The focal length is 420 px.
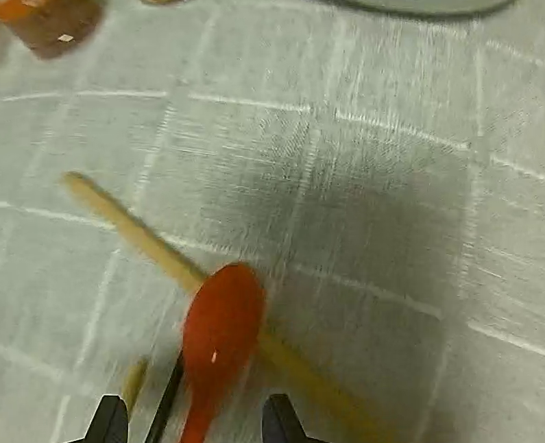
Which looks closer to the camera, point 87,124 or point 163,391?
point 163,391

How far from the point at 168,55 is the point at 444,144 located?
0.14m

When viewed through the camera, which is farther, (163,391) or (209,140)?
(209,140)

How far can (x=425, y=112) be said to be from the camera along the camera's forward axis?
17.7 cm

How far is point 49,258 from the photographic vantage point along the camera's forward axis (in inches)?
6.95

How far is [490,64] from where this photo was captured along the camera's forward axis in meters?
0.18

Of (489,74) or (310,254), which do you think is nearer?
(310,254)

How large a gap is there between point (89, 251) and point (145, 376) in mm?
63

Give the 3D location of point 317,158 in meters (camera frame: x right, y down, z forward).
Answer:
(0.019, -0.026, 0.175)

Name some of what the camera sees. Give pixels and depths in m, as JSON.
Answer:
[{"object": "red plastic spoon", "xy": [194, 413], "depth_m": 0.142}]

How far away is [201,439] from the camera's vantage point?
0.453ft

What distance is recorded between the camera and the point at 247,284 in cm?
15.2

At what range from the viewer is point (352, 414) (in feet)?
0.45

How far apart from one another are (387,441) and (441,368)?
3.2cm

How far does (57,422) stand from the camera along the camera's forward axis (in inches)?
5.79

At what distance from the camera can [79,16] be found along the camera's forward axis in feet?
0.72

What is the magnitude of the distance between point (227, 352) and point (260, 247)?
4.3 cm

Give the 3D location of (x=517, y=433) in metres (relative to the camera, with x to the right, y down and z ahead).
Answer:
(0.096, 0.071, 0.124)
